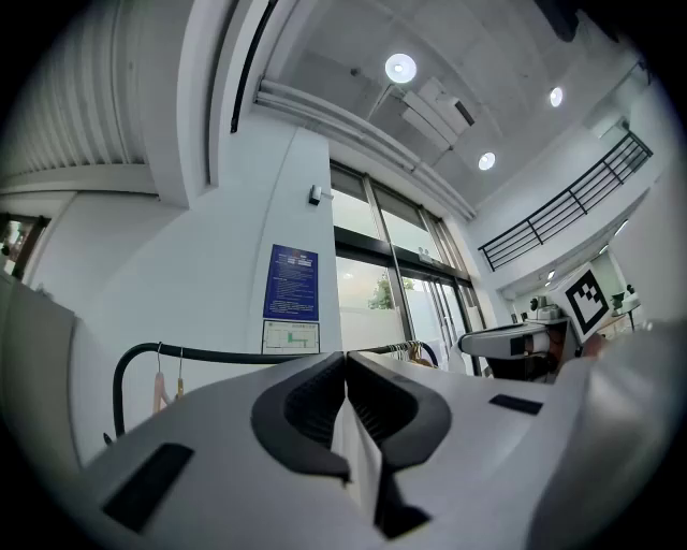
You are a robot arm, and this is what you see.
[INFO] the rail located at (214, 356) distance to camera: 1.0 ft.
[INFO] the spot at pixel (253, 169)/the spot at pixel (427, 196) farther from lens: The spot at pixel (427, 196).
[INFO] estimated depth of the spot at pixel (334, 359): 0.3 ft.
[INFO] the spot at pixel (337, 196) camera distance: 7.4 ft.
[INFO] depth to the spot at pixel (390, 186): 10.8 ft.
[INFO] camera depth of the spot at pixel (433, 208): 13.1 ft.
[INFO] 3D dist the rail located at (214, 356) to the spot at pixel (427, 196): 15.3 ft.
